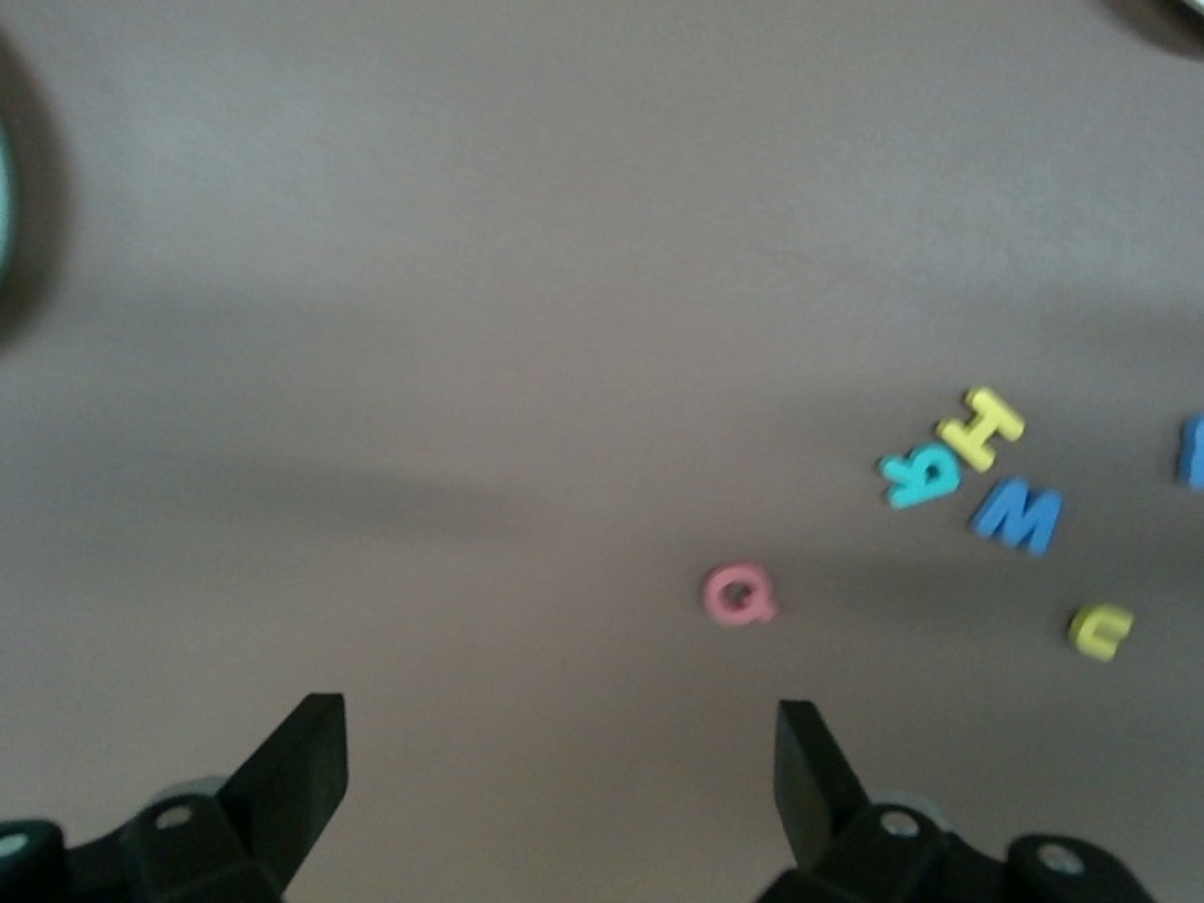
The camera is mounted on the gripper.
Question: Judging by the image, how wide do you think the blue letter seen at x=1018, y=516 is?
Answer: 3.9 centimetres

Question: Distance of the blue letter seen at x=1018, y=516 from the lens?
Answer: 36.8 centimetres

